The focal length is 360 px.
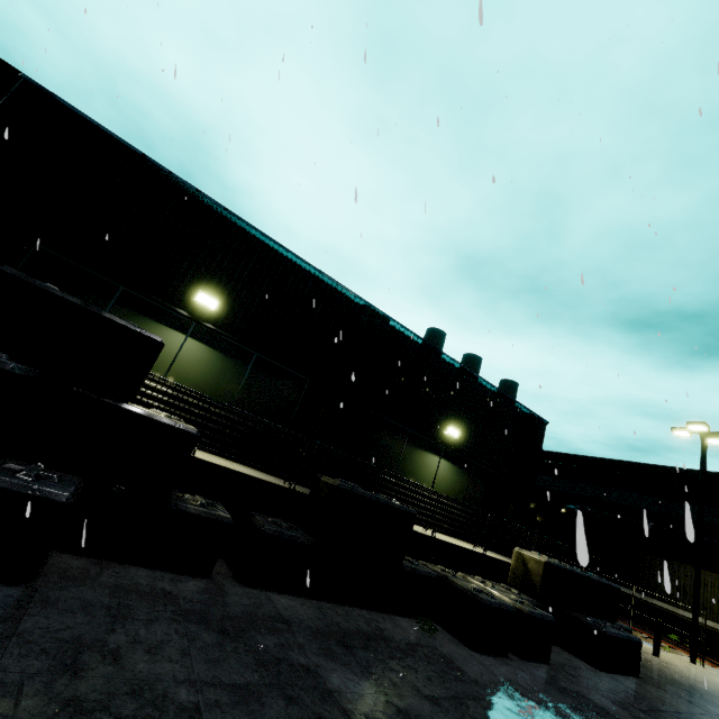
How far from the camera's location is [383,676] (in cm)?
426

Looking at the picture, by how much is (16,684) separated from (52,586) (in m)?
1.43

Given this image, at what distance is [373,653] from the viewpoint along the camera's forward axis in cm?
477

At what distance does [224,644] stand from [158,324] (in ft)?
19.9

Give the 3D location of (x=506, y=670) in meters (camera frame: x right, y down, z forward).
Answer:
(2.44, 5.17, 5.98)

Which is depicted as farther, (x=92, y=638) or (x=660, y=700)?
(x=660, y=700)

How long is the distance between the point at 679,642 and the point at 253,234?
95.8 ft

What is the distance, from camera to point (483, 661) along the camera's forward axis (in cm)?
600

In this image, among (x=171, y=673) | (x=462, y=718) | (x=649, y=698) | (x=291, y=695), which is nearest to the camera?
(x=171, y=673)

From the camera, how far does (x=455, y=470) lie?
11.6 metres

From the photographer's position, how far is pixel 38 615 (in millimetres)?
3094

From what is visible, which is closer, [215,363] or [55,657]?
[55,657]

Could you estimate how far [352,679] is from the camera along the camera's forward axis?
3.96 metres

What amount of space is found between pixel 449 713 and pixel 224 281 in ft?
27.0

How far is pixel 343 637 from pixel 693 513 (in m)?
31.6

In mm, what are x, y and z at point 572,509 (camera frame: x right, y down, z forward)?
(17664, 12444, 29828)

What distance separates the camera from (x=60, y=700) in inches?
93.5

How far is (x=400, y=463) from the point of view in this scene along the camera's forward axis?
1048 cm

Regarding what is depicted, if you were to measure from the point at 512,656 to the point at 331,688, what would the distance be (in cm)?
504

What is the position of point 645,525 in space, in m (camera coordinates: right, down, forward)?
(2.73, 1.58, 3.43)

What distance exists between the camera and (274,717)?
2.95 metres

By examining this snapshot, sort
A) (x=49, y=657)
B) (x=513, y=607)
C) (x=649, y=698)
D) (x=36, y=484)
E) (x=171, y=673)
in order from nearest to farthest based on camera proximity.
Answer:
(x=49, y=657)
(x=171, y=673)
(x=36, y=484)
(x=513, y=607)
(x=649, y=698)

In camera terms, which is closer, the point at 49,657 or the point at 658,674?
the point at 49,657
